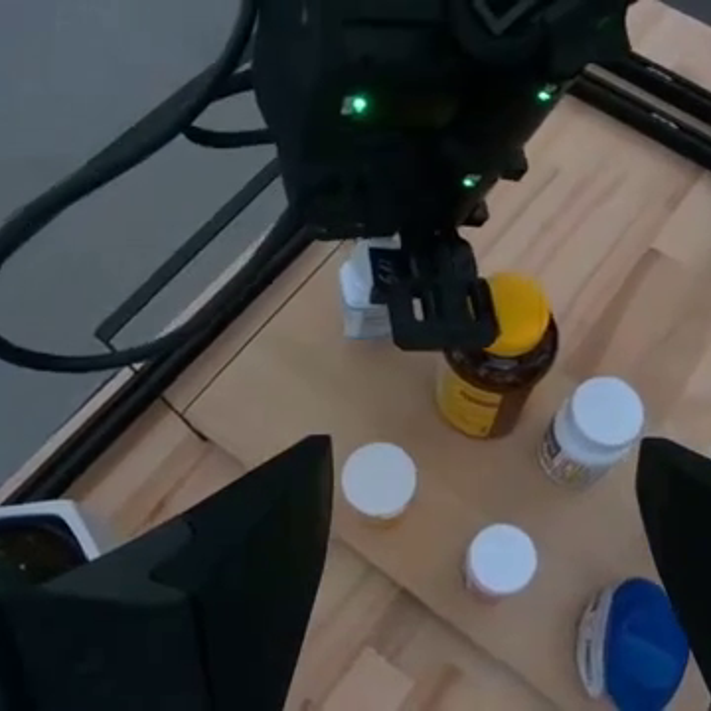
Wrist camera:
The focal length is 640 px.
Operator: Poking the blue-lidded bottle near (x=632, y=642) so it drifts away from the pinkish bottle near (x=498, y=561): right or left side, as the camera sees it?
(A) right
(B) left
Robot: B
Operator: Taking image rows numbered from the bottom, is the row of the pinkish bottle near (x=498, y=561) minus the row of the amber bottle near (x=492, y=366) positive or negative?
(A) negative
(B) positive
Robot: A
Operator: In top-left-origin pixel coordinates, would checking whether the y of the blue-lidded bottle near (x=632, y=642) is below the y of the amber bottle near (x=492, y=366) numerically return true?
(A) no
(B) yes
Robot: A
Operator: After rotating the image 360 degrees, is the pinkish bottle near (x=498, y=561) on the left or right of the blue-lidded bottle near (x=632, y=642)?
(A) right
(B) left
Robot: B
